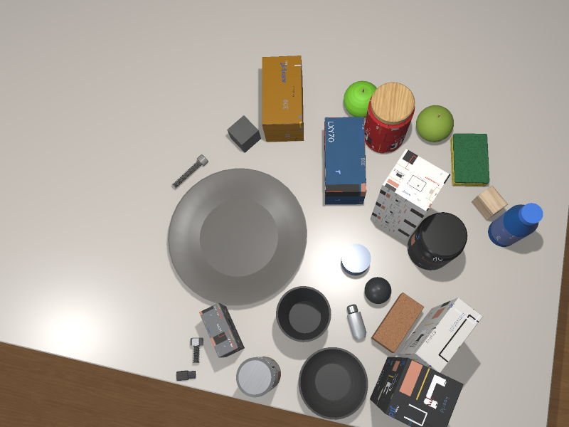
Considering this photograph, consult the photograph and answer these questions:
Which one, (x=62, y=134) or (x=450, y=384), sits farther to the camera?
(x=62, y=134)

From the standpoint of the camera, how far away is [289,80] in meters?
0.918

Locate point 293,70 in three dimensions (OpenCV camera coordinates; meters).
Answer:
(0.015, -0.239, 0.921)

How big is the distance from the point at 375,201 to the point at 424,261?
0.146 meters

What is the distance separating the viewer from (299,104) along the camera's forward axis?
90.6cm

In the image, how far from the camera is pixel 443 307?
0.774m

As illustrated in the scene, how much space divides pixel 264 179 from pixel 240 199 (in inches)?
2.17

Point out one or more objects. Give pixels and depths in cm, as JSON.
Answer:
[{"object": "bolt", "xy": [196, 347], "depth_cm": 88.2}, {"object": "box", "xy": [345, 161], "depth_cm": 87.8}, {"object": "cup", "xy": [303, 314], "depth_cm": 89.5}, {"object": "bottle", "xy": [515, 224], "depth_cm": 80.7}]

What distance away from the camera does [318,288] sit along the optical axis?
35.72 inches

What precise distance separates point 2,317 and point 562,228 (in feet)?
3.116

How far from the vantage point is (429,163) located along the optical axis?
0.743 metres

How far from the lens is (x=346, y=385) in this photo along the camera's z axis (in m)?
0.863

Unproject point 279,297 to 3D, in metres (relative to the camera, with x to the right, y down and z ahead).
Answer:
(-0.008, 0.138, 0.908)

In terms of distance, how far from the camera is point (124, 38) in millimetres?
1048

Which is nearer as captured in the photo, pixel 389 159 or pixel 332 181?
pixel 332 181

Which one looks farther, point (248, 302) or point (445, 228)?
point (248, 302)

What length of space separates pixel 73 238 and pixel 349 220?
480mm

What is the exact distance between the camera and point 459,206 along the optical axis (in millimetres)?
926
